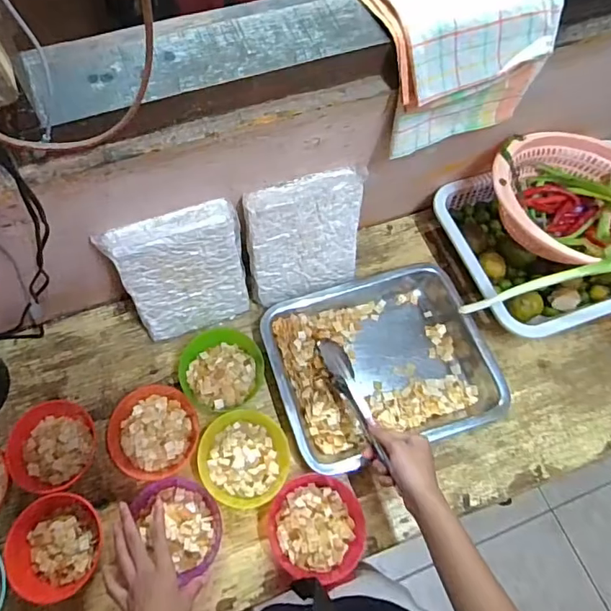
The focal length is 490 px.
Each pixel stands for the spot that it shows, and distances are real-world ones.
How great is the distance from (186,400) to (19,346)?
26.3 cm

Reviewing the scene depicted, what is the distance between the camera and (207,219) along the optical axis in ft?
1.920

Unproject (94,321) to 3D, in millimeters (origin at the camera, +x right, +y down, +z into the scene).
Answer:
(-323, 23, 729)

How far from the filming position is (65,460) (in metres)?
0.627

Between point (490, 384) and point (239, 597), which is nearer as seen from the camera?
point (239, 597)

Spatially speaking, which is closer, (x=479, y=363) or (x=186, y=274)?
(x=186, y=274)

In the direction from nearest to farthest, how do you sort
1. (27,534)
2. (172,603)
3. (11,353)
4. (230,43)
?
(230,43), (172,603), (27,534), (11,353)

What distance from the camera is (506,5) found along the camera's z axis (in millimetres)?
507

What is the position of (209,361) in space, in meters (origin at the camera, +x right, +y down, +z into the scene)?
(-0.140, 0.077, 0.705)

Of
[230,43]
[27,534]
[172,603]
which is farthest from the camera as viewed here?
[27,534]

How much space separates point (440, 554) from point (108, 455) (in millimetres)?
412

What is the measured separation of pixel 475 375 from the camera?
2.482 feet

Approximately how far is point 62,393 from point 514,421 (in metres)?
0.640

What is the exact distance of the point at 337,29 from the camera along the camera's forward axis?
49.0 centimetres

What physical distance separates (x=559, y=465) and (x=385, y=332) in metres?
0.283

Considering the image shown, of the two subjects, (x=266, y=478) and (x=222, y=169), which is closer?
(x=222, y=169)

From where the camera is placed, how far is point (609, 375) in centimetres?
78.6

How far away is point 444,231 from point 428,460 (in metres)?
0.371

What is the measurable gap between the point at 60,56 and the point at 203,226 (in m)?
0.235

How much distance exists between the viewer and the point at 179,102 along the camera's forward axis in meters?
0.456

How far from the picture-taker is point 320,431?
0.696 m

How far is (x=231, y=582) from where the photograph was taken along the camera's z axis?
2.081ft

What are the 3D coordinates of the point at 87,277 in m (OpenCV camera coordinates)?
(-0.294, -0.038, 0.637)
